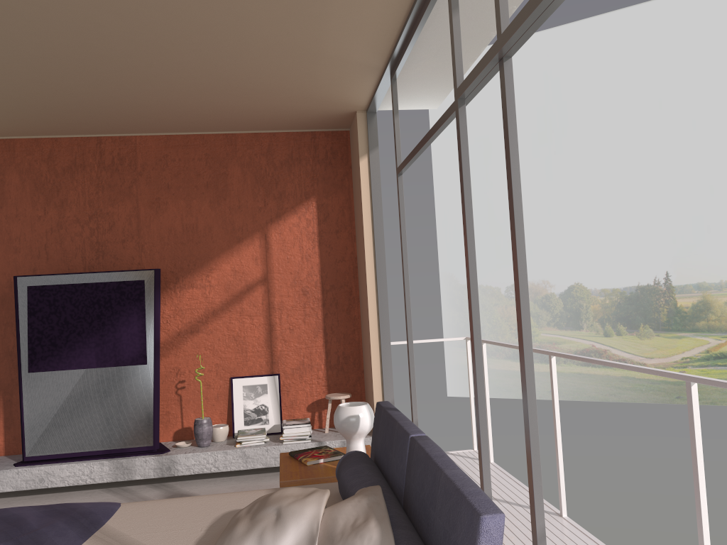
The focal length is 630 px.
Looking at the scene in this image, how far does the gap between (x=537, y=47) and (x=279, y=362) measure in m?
19.3

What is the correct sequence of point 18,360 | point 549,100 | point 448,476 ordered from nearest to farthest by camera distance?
point 448,476
point 18,360
point 549,100

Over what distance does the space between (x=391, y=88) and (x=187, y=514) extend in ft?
10.6

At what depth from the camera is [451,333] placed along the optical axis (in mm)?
23472

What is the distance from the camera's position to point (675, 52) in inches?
769

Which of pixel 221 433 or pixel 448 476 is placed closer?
pixel 448 476

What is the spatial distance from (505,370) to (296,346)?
1753cm

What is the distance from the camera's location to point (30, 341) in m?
5.31

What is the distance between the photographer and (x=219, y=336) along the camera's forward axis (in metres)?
5.93

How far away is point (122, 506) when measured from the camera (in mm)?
2971

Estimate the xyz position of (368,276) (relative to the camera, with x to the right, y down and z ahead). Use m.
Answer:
(0.04, 0.03, 5.56)

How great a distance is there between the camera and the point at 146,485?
5.39 meters

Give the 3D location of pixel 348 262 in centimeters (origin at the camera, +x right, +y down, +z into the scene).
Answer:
(-14, -10, 613)

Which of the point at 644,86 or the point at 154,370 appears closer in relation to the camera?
the point at 154,370

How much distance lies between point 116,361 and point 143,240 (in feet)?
3.87

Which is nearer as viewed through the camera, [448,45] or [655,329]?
[448,45]

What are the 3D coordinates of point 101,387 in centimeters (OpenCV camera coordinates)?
(-222, 98, 534)

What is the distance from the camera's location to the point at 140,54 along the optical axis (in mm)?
4110

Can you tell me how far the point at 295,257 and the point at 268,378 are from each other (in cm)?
118

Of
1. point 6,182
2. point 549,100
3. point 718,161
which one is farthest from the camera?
point 549,100

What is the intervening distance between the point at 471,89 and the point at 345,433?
6.10 ft

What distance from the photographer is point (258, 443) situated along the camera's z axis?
17.9 feet

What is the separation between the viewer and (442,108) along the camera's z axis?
23.7 meters
